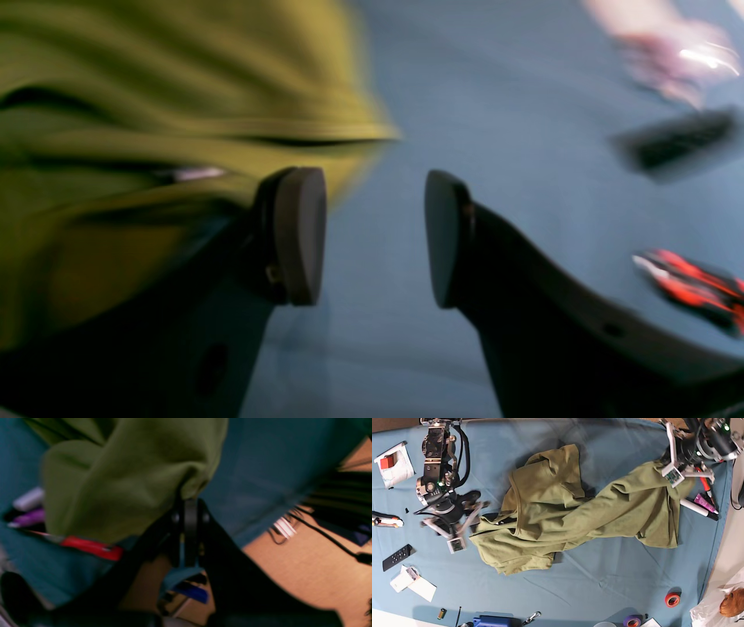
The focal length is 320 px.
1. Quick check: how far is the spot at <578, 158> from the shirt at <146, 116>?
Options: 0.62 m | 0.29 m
0.29 m
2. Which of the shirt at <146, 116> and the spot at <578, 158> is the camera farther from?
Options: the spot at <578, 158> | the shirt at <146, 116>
the spot at <578, 158>
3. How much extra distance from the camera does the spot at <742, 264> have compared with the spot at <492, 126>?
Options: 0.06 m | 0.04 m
0.06 m
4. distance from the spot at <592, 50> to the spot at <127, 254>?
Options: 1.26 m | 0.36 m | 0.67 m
0.36 m
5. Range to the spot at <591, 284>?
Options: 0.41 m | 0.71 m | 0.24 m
0.24 m
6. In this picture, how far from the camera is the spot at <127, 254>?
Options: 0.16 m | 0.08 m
0.16 m
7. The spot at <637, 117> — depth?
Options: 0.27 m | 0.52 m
0.27 m
